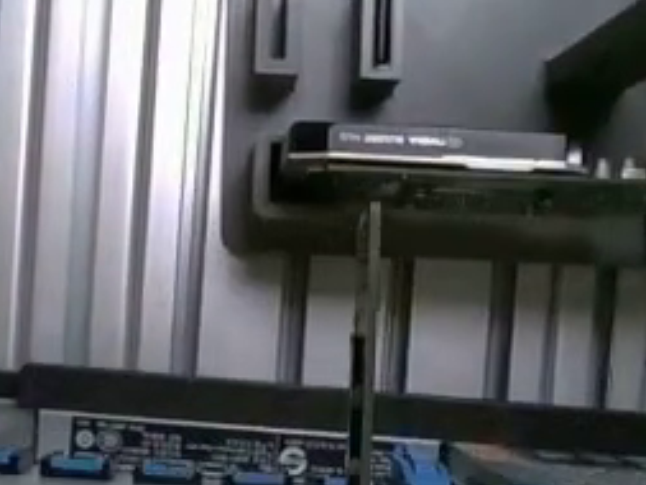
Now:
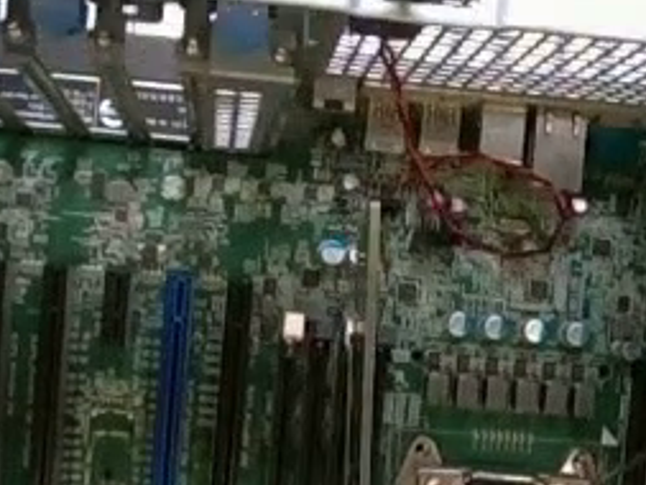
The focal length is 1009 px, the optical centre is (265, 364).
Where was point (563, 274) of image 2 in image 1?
out of view
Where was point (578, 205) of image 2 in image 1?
out of view
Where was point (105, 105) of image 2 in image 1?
out of view
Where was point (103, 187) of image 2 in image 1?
out of view
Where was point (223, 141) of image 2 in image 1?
out of view
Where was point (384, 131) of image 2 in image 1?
out of view
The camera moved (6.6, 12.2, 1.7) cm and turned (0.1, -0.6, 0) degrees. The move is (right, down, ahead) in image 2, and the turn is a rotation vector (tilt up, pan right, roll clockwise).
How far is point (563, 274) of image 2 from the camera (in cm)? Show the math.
Match in image 1: out of view, so can't triangulate
Depth ≈ 35.2 cm
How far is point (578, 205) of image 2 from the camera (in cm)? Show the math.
Match in image 1: out of view, so can't triangulate
Depth ≈ 34.1 cm
